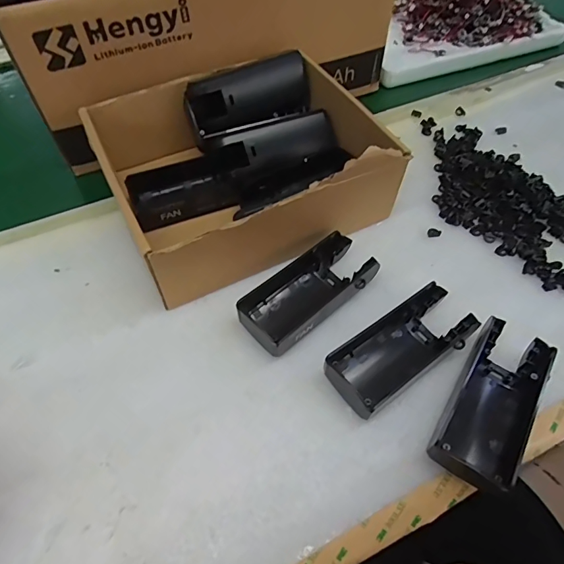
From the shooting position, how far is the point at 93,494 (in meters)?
0.252

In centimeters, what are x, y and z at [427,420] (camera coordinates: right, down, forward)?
(9.5, 9.0, 27.9)

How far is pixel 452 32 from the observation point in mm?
548

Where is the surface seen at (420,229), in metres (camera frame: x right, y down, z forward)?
(0.122, -0.046, 0.378)

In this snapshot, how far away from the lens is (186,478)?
0.836 feet

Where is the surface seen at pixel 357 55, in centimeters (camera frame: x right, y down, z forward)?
(8.1, -24.3, 46.0)

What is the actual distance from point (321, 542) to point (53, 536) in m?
0.150

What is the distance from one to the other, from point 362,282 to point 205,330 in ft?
0.397

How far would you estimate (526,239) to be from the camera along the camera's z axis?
357 millimetres

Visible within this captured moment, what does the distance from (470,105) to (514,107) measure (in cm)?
4.8

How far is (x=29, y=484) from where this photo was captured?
0.256 meters

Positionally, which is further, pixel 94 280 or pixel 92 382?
pixel 94 280

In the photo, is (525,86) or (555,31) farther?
(555,31)

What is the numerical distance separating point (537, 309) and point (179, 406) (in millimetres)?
272

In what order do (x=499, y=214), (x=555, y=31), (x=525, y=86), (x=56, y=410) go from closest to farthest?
1. (x=56, y=410)
2. (x=499, y=214)
3. (x=525, y=86)
4. (x=555, y=31)

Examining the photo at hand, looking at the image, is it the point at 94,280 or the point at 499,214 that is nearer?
the point at 94,280

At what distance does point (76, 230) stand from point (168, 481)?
218 millimetres

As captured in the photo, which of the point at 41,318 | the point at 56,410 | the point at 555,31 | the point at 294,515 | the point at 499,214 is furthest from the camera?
the point at 555,31

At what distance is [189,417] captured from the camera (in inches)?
10.84

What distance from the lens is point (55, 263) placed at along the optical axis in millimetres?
344

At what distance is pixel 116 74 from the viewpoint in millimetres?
367

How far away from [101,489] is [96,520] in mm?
16

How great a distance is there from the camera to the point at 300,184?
15.36 inches
